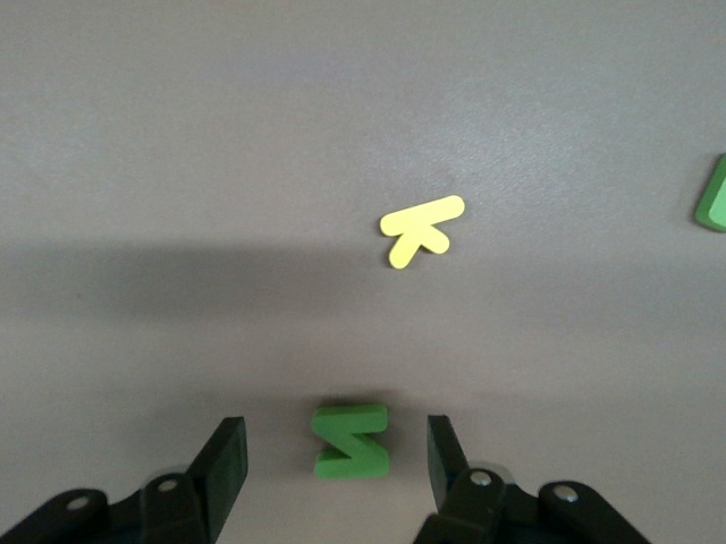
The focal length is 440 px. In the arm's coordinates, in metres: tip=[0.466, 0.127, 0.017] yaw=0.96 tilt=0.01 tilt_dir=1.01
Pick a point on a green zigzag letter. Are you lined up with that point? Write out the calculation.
Green zigzag letter: at (353, 439)
Spot straight below the gripper: (338, 414)
Gap right in the picture ≈ 0.007 m
Gap up in the picture ≈ -0.011 m
Picture right, in the arm's axes = (cos(yaw), sin(yaw)) = (cos(0.96), sin(0.96)) = (0.574, 0.819)
Picture up, in the arm's axes = (-sin(yaw), cos(yaw)) = (-0.819, 0.574)
Move = gap right × picture right + gap up × picture up = 0.007 × (0.574, 0.819) + (-0.011) × (-0.819, 0.574) = (0.013, -0.001) m
New position = tip + move = (0.466, 0.127) + (0.013, -0.001) = (0.479, 0.126) m
Distance to move = √(0.013² + (-0.001)²) = 0.013 m
Lined up (within 0.02 m)? 0.013 < 0.02, so yes
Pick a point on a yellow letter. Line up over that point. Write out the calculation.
Yellow letter: at (423, 230)
Spot straight below the gripper: (338, 414)
Gap right in the picture ≈ 0.035 m
Gap up in the picture ≈ 0.075 m
Picture right, in the arm's axes = (cos(yaw), sin(yaw)) = (cos(0.96), sin(0.96)) = (0.574, 0.819)
Picture up, in the arm's axes = (-sin(yaw), cos(yaw)) = (-0.819, 0.574)
Move = gap right × picture right + gap up × picture up = 0.035 × (0.574, 0.819) + 0.075 × (-0.819, 0.574) = (-0.041, 0.072) m
New position = tip + move = (0.466, 0.127) + (-0.041, 0.072) = (0.425, 0.199) m
Distance to move = √((-0.041)² + 0.072²) = 0.083 m
Lined up already (within 0.02 m)? 0.083 ≥ 0.02, so no
